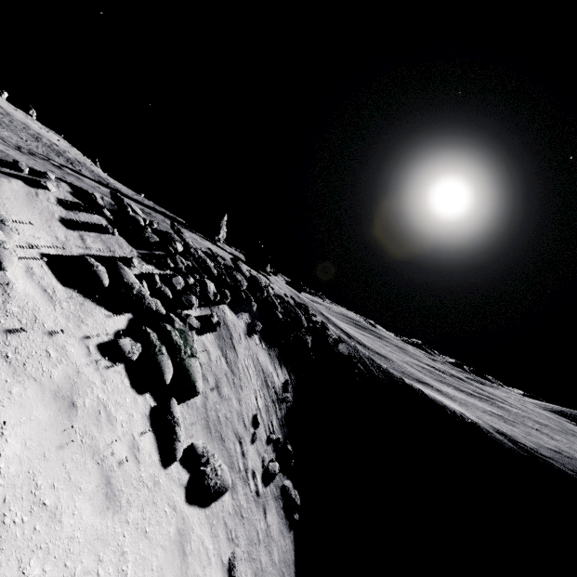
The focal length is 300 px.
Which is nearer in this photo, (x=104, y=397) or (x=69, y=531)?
(x=69, y=531)

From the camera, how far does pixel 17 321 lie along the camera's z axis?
6.51m

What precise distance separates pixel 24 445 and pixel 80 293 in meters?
4.49

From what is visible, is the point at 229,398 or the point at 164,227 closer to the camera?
the point at 229,398

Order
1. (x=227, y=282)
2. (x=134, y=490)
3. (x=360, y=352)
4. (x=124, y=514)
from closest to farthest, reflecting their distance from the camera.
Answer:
(x=124, y=514)
(x=134, y=490)
(x=227, y=282)
(x=360, y=352)

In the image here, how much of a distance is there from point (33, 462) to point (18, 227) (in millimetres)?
6030

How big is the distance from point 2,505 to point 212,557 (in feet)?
22.2

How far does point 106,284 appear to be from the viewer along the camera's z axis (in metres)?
9.55

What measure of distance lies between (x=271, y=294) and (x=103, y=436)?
756 inches

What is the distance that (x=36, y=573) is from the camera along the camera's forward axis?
492 cm

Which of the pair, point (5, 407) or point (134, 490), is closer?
point (5, 407)

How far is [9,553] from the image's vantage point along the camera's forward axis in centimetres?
471

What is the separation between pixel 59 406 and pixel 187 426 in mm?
5110

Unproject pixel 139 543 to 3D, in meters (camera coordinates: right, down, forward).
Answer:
(-3.51, 6.02, 7.00)

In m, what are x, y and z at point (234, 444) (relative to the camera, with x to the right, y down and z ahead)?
(-2.32, 6.72, 12.73)

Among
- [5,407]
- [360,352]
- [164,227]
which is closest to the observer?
[5,407]

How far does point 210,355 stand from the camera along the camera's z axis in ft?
46.7

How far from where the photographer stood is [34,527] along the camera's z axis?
16.9 feet

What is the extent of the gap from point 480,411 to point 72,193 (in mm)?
77504

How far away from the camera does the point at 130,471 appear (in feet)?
24.8

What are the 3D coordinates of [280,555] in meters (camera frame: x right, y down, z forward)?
(-0.37, 11.35, 12.54)

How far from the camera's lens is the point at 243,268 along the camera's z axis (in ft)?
79.2

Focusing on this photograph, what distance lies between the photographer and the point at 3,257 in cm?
664
